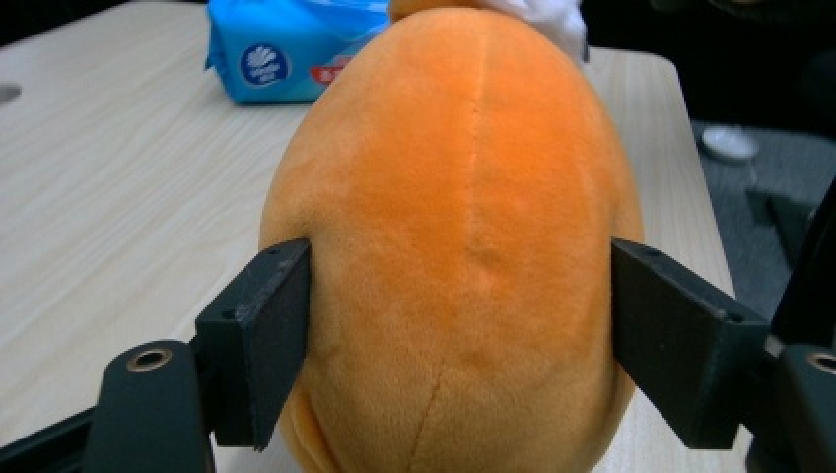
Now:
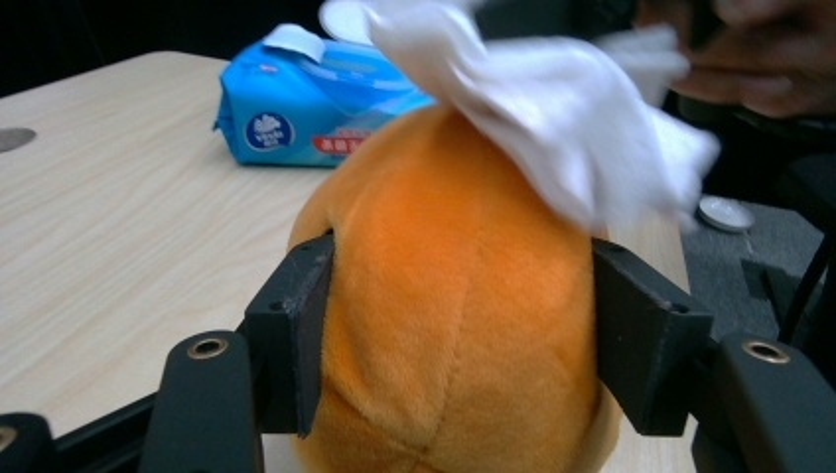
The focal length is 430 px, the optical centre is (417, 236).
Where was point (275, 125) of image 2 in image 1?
[270, 57]
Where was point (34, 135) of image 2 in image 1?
[19, 92]
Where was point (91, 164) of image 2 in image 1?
[84, 115]
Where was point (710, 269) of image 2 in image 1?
[715, 200]
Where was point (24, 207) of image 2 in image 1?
[23, 160]
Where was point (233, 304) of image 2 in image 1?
[248, 236]
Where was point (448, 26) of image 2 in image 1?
out of view
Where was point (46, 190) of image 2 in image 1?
[42, 142]
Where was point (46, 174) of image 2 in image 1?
[39, 127]
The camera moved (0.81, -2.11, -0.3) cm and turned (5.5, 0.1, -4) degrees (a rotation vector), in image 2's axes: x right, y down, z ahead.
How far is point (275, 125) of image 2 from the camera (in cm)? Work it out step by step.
In image 1: (270, 57)
Lens distortion: small
With the camera's turn undone = (270, 57) rotated by (-5.5, -0.1, 4) degrees = (285, 94)
Parallax in y = 94 − 125 = -31 px
Pixels from centre = 94 − 236 = -142 px
Depth = (focal length × move down − pixels from centre × move ahead) / parallax = (430 × (-2.11) − (-142) × (-0.3)) / (-31) = (-907.3 − 42.6) / (-31) = -949.9 / (-31) = 30.6 cm
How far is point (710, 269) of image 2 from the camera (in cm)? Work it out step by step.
In image 1: (715, 200)
Lens distortion: small
With the camera's turn undone = (715, 200) rotated by (-5.5, -0.1, 4) degrees = (714, 262)
Parallax in y = 262 − 269 = -7 px, too small to triangulate
Estimated depth ≈ 123.8 cm
